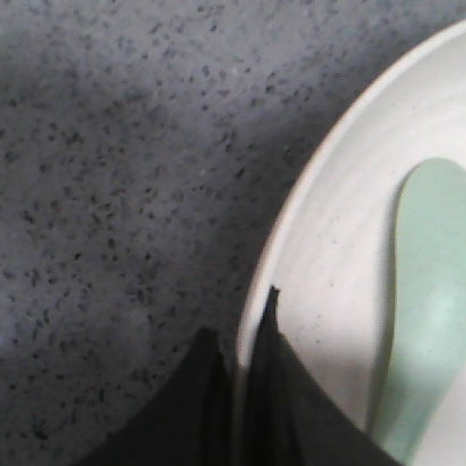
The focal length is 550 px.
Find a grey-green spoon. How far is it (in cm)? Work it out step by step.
Location: (446, 228)
Edge pixels: (428, 422), (457, 164)
Size in the image = √((457 − 428)² + (422 − 164)²) = 260 px
Physical size ≈ 8.1 cm
Distance = focal length × physical size / size in the image = 550 × 8.1 / 260 = 17.1 cm
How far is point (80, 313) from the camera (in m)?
0.149
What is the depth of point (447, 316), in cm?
17.4
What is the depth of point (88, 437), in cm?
14.8
